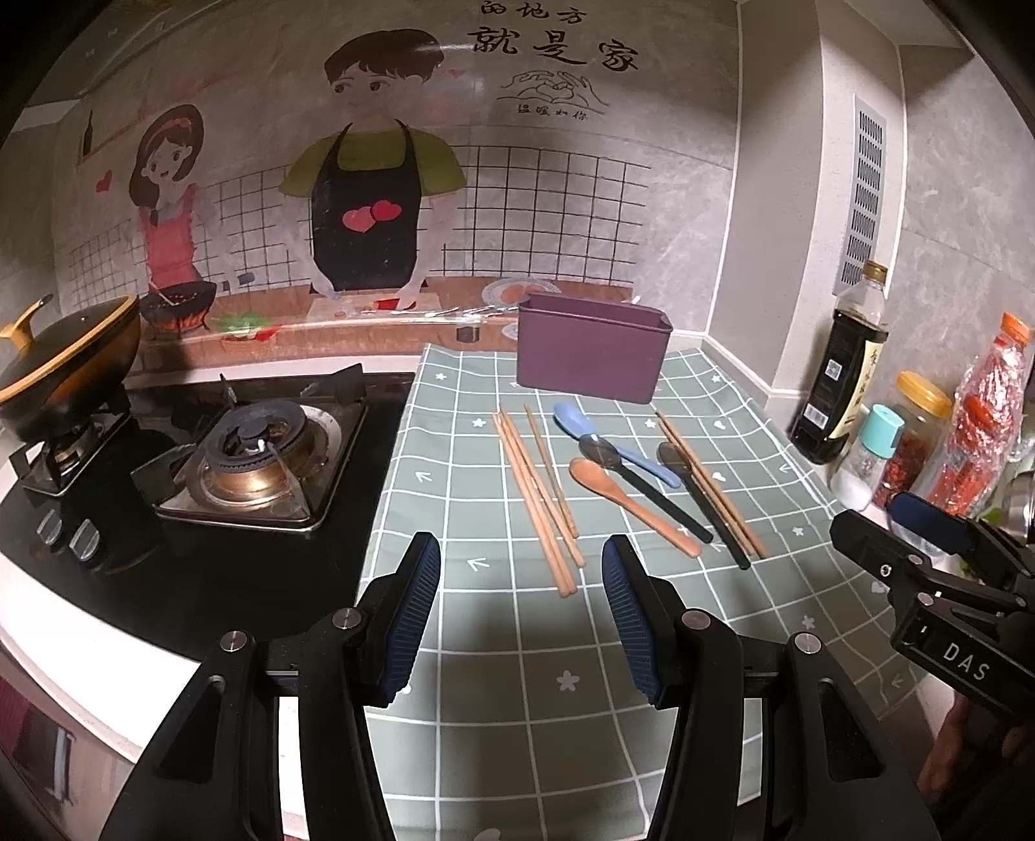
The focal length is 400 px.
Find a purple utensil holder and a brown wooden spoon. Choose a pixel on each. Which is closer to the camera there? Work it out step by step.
Purple utensil holder: at (580, 345), depth ≈ 46.3 cm
Brown wooden spoon: at (583, 471), depth ≈ 36.5 cm
Comparison: 36.5 < 46.3
Answer: brown wooden spoon
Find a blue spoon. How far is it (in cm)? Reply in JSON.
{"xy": [569, 418], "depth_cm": 42.0}
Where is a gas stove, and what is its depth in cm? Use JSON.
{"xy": [206, 509], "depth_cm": 27.3}
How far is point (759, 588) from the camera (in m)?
0.26
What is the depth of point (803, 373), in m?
0.43
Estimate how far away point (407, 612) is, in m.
0.08
